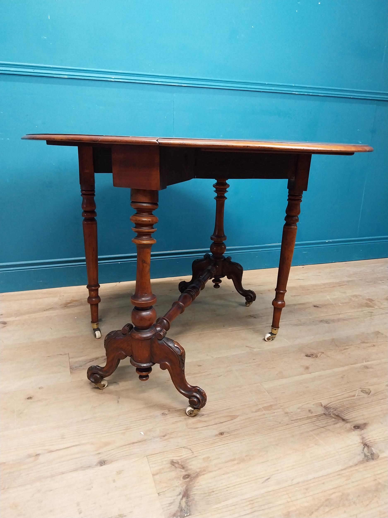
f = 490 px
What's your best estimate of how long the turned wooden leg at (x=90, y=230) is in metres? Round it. around 0.7 m
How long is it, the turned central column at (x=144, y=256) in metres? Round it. Estimated 0.4 m.
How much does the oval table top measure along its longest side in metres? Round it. That's around 0.9 m.
